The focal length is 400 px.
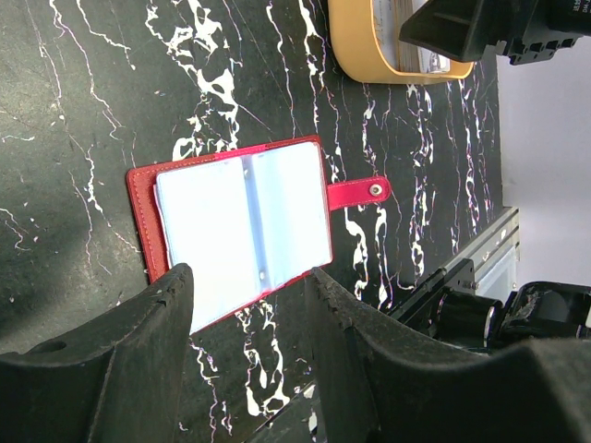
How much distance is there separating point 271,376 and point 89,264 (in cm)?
16.4

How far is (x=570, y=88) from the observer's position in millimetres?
570

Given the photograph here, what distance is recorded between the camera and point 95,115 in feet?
0.628

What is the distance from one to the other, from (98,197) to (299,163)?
142 millimetres

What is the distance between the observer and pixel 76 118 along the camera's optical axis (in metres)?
0.185

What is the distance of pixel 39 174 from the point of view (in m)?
0.174

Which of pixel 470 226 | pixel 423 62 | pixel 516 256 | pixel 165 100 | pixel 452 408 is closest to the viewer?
pixel 452 408

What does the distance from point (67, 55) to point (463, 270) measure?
49.8 cm

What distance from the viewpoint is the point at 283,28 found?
283 mm

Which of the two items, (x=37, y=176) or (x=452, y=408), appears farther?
(x=37, y=176)

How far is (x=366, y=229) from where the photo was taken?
37.6 centimetres

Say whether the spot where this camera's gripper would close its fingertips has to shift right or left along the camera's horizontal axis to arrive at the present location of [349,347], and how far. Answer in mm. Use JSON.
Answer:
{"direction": "right", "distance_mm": 29}

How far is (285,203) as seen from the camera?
28.2 cm

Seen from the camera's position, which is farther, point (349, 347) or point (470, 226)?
point (470, 226)

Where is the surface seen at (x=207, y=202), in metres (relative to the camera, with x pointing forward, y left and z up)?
(0.237, 0.054, 0.011)

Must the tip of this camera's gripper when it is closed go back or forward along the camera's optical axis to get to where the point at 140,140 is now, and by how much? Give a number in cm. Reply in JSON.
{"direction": "forward", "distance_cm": 6.2}

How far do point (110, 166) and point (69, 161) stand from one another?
0.020 meters

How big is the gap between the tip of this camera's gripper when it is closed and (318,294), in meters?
0.040

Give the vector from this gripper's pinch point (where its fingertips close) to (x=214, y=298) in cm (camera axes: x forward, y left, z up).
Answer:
(9.5, 3.2, -2.9)

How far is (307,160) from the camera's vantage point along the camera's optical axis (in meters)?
0.294

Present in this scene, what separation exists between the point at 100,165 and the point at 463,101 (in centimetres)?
45.9

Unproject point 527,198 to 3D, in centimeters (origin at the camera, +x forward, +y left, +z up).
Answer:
(66.1, -36.1, 3.5)

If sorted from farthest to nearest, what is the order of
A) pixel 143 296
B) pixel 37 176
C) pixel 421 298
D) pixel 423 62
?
pixel 421 298, pixel 423 62, pixel 37 176, pixel 143 296

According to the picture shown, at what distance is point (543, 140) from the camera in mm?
614

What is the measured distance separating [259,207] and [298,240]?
4.5 centimetres

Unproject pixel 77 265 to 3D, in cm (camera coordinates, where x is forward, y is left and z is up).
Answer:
(18.9, 10.9, -2.2)

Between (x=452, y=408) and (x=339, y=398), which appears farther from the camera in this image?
(x=339, y=398)
